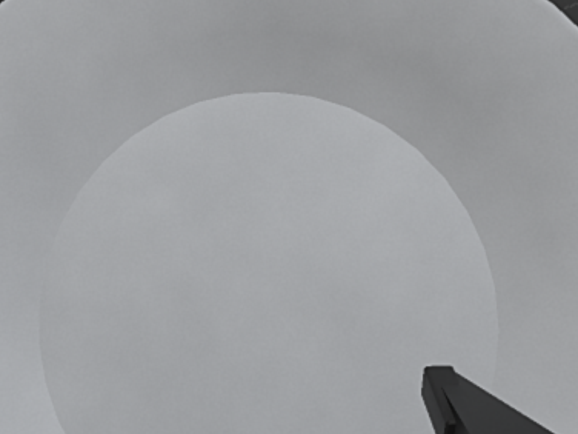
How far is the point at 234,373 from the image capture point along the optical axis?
18.7 centimetres

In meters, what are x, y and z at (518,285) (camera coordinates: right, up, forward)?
(0.068, -0.020, 0.189)

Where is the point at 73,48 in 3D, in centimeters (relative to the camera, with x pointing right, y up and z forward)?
(-6.7, 5.2, 17.9)

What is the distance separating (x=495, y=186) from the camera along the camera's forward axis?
7.43 inches

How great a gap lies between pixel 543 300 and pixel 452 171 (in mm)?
46

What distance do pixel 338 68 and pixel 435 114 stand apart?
33mm

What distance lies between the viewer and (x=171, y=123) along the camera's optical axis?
19.0cm

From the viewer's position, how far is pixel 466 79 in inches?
7.28

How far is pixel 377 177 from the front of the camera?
191 millimetres

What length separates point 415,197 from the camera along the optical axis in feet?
0.628

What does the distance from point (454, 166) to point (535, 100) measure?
0.098ft

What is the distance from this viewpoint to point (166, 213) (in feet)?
0.620

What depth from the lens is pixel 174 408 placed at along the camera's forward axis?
7.33 inches
